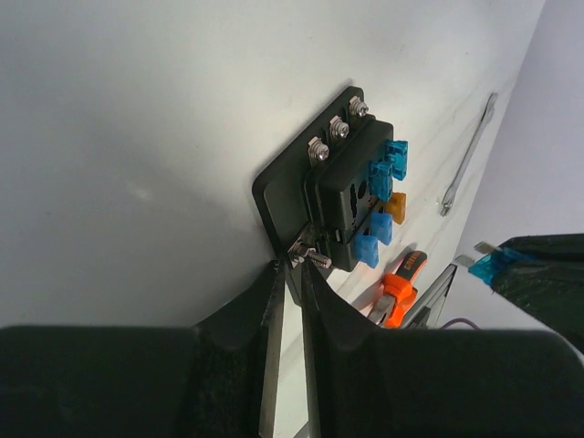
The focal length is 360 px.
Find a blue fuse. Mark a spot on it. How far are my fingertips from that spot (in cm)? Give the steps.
Where the fingertips would meet: at (277, 263), depth: about 15.0 cm
Blue fuse: at (396, 148), depth: about 14.4 cm
Forward = object depth - fingertip depth = 14.4 - 15.0 = -0.6 cm
Right of the fingertips: about 4.8 cm
Down from the fingertips: about -4.7 cm
Distance = sqrt(forward^2 + right^2 + down^2) = sqrt((-0.6)^2 + 4.8^2 + (-4.7)^2) = 6.7 cm
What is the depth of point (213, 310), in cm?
9.0
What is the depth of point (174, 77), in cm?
8.2
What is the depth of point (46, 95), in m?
0.06
